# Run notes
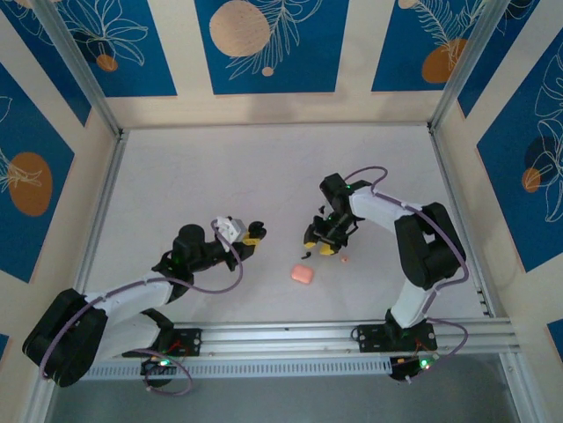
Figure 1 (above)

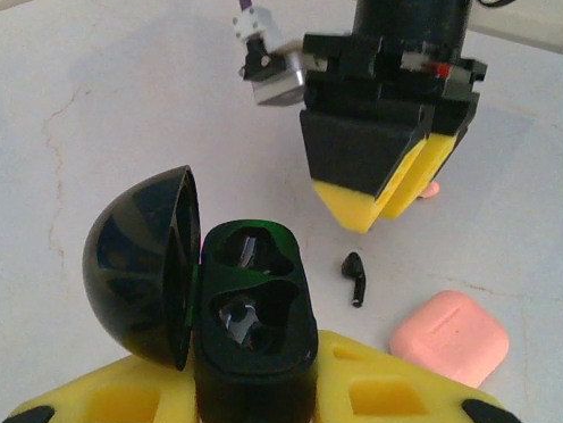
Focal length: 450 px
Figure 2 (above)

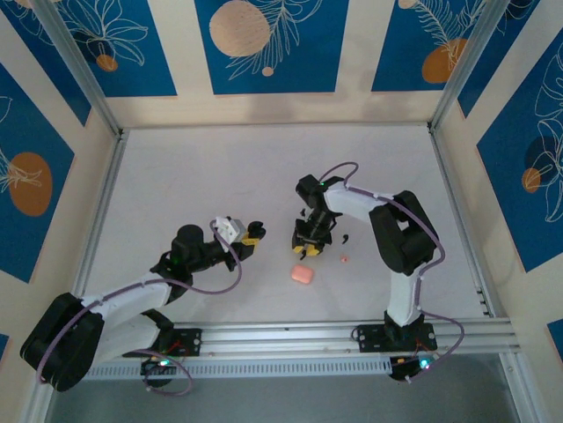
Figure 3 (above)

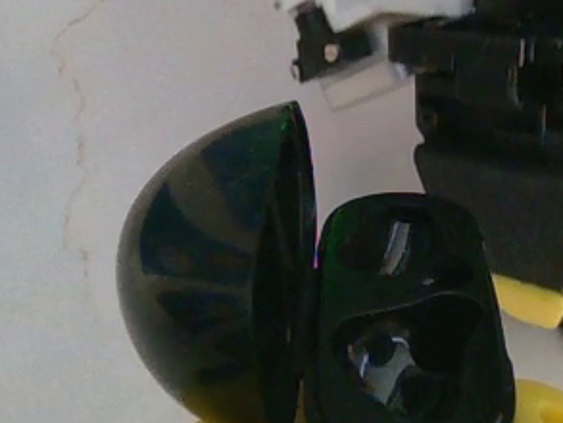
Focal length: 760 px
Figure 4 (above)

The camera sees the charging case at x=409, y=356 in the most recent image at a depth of 3.2 inches.
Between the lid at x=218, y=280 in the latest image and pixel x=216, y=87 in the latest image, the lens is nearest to the lid at x=218, y=280 in the latest image.
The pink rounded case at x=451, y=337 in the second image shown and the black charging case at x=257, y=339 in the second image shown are 7.3 inches apart.
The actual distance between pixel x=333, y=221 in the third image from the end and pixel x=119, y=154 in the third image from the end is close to 6.7 inches.
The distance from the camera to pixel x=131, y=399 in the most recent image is 10.0 inches.
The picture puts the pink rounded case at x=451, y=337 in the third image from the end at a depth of 9.2 inches.
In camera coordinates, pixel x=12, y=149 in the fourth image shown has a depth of 13.3 inches.
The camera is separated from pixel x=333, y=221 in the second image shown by 12.3 inches.
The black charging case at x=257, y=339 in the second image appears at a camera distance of 3.0 inches.
